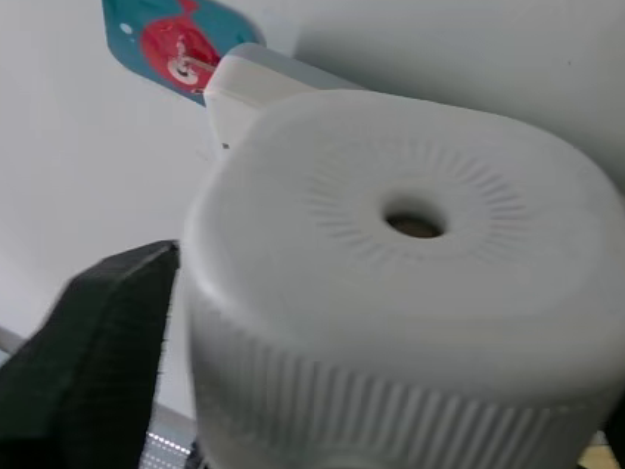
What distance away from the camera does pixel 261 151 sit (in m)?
0.084

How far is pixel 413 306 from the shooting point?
68 millimetres

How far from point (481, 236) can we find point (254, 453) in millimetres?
46

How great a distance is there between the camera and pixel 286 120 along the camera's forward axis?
0.298ft

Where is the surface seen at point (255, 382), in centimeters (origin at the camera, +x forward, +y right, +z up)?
(7.2, -0.7, -1.8)

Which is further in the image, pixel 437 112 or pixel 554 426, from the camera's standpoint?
pixel 437 112

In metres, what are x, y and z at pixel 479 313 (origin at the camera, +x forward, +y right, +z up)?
(0.067, 0.019, -0.009)

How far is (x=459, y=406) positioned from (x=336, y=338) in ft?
0.049

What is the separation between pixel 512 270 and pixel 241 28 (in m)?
0.182

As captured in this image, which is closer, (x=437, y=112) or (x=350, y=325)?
(x=350, y=325)

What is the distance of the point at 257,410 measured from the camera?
0.081 m

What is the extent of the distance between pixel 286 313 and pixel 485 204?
3.4cm

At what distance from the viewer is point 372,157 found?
8.5 centimetres

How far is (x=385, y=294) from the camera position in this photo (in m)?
0.069

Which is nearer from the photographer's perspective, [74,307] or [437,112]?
[74,307]

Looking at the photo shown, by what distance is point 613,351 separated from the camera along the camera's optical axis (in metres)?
0.067

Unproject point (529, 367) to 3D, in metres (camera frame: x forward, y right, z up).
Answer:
(0.064, 0.024, -0.015)

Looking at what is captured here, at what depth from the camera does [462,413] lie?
0.064 metres

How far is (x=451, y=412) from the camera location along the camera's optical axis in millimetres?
64

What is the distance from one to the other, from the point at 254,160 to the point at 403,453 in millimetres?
43

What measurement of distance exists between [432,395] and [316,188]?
1.23 inches
